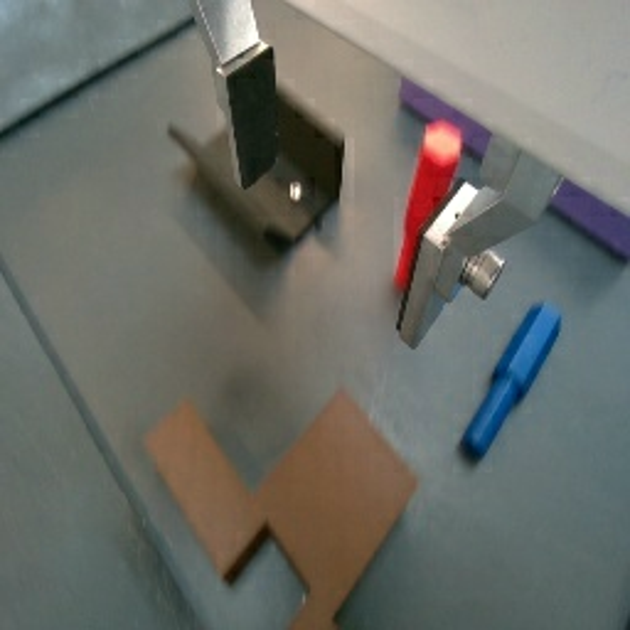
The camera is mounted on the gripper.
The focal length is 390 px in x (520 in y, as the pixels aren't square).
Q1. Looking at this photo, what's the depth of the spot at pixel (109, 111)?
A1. 380 mm

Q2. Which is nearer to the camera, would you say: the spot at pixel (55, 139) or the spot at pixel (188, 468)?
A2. The spot at pixel (188, 468)

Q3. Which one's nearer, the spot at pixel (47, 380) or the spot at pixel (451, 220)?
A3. The spot at pixel (451, 220)

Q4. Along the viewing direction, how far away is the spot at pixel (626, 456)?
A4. 245 mm

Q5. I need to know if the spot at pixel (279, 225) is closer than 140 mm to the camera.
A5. Nope

